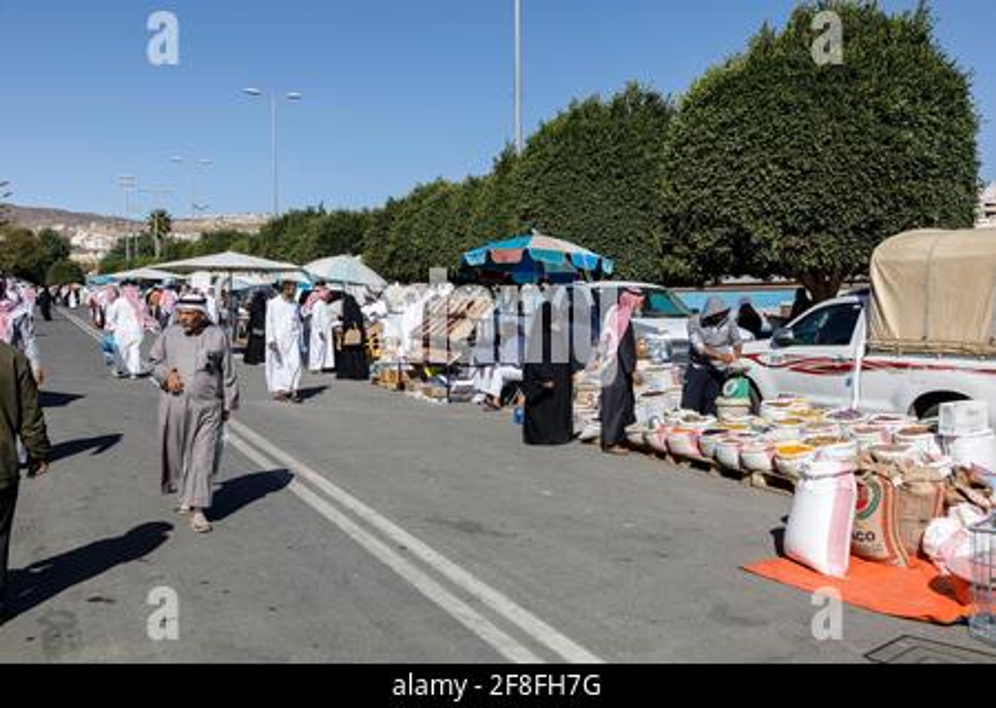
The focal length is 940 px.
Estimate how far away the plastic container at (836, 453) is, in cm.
715.8
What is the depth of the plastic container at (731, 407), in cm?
1046.1
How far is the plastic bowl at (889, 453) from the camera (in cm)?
757.4
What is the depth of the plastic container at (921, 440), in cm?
807.8
